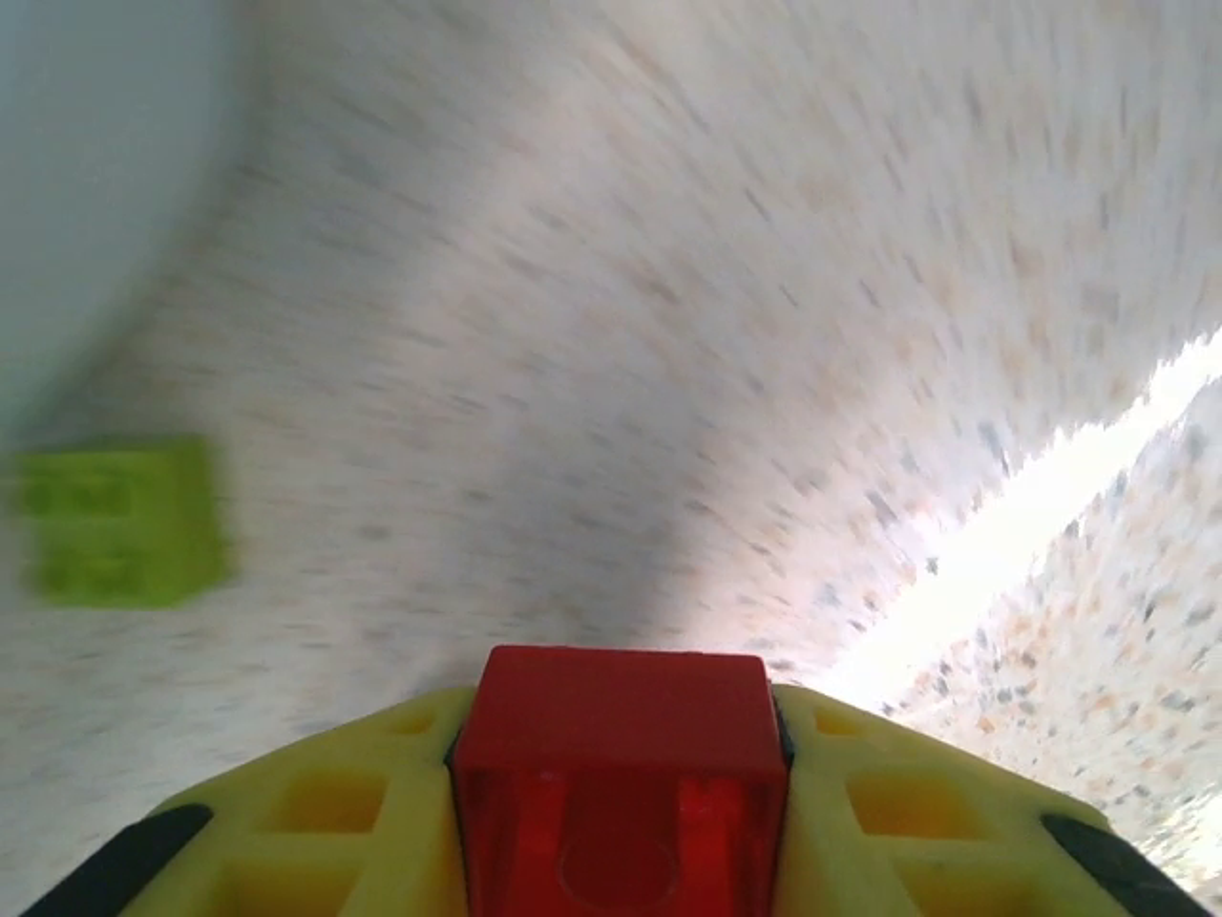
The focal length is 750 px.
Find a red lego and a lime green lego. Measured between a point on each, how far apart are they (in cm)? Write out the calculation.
Red lego: pixel (619, 795), depth ≈ 6.9 cm
Lime green lego: pixel (125, 518), depth ≈ 14.0 cm
Offset in the image plane ≈ 9.5 cm
Depth offset = 14.0 - 6.9 = 7.1 cm
Total distance = sqrt(offset in the image plane^2 + depth offset^2) = sqrt(9.5^2 + 7.1^2) = 11.9 cm
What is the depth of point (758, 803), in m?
0.063
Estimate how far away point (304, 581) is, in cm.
15.9
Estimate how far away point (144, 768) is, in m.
0.177
